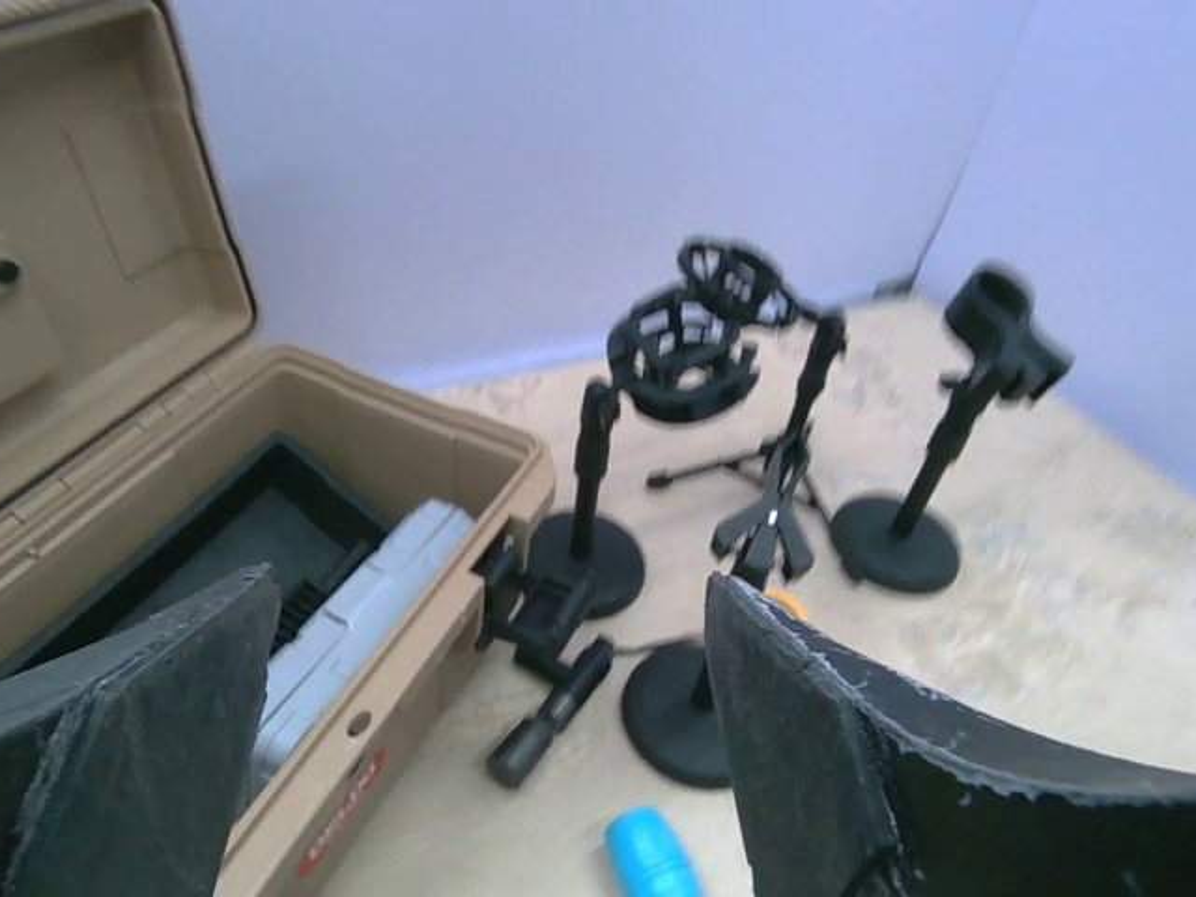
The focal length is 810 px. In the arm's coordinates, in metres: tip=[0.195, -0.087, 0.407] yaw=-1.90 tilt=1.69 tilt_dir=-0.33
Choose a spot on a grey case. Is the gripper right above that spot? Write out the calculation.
Grey case: at (357, 608)
Where the gripper would land: below the picture
Offset right in the picture ≈ -0.081 m
Offset up in the picture ≈ 0.182 m
Picture right, in the arm's axes = (cos(yaw), sin(yaw)) = (cos(-1.90), sin(-1.90)) = (-0.323, -0.946)
Picture up, in the arm's axes = (-sin(yaw), cos(yaw)) = (0.946, -0.323)
Move = offset right × picture right + offset up × picture up = -0.081 × (-0.323, -0.946) + 0.182 × (0.946, -0.323) = (0.198, 0.018) m
New position = tip + move = (0.195, -0.087) + (0.198, 0.018) = (0.393, -0.069) m
Length of the move = √(0.198² + 0.018²) = 0.199 m
Lined up (within 0.02 m)? 0.199 ≥ 0.02, so no
